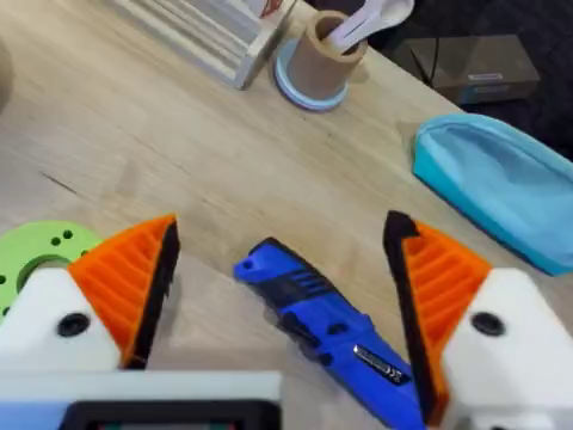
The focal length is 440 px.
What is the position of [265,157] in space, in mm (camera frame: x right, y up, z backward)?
(-19, 53, -400)

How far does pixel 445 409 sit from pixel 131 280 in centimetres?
9.9

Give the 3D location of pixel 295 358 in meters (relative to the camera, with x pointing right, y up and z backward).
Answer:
(0.007, -0.116, -0.353)

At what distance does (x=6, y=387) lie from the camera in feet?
0.32

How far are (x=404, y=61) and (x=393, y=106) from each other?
1.37 m

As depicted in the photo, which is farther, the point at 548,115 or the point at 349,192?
the point at 548,115

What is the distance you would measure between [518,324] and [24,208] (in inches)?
12.57

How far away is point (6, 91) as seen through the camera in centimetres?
33.1

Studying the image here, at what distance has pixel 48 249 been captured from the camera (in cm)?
29.1

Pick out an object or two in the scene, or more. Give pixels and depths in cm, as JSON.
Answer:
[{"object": "closed cardboard box", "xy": [478, 66], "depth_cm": 180.9}, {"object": "blue utility knife", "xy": [321, 329], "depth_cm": 32.7}]

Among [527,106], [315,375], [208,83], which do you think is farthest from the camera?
[527,106]

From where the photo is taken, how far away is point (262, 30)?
378 mm

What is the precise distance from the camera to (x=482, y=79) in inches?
70.52

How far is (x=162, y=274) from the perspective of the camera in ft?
0.52

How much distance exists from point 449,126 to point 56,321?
0.39m

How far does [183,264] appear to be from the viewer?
0.34 m

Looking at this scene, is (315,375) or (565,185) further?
(565,185)

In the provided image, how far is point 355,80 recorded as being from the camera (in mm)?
471
